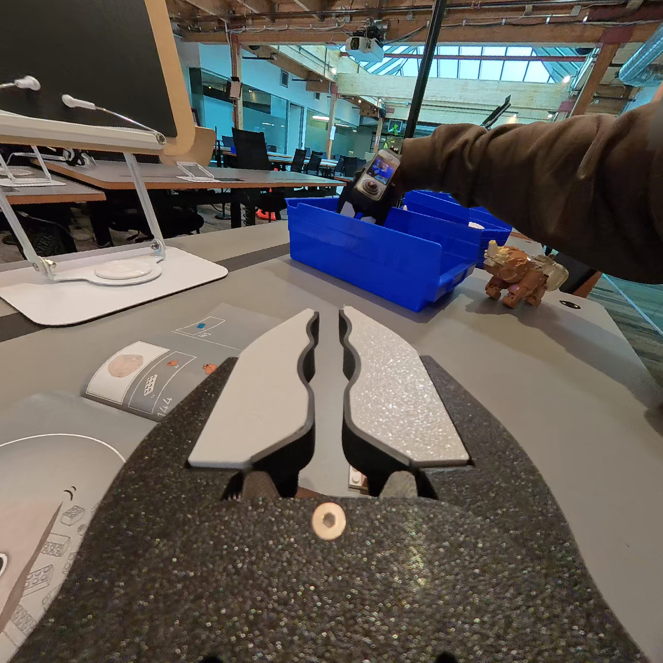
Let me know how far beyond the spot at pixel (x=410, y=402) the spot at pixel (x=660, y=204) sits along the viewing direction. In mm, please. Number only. 180
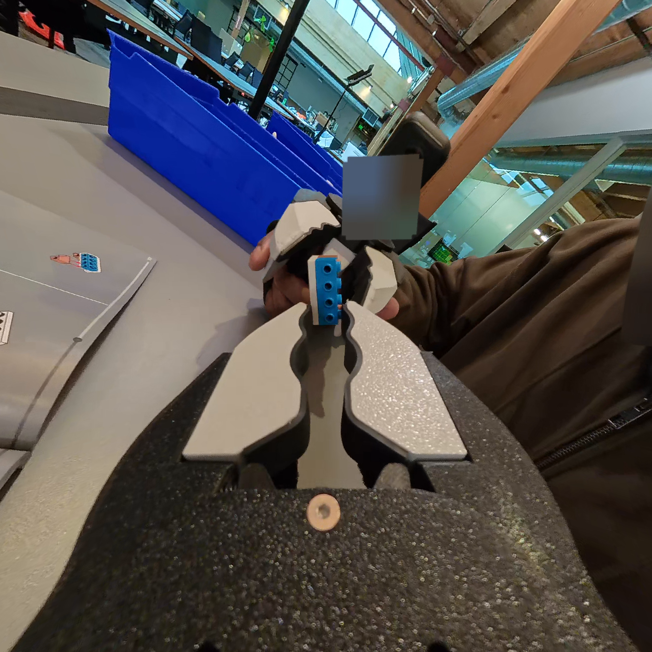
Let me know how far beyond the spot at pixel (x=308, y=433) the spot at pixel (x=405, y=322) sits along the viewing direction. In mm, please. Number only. 345
